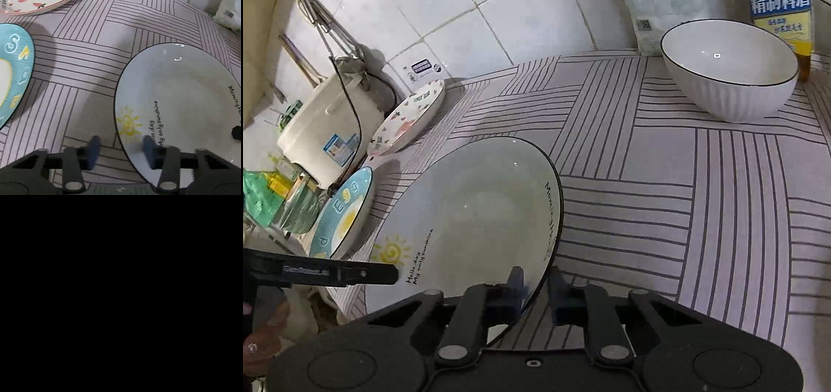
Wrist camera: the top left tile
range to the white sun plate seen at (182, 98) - 17.9 centimetres.
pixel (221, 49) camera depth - 25.8 centimetres.
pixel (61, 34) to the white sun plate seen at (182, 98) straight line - 19.3 centimetres.
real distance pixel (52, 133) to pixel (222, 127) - 20.3 centimetres.
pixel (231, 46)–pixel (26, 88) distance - 37.4 centimetres.
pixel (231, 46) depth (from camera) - 27.2 centimetres.
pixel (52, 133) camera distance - 16.3 centimetres.
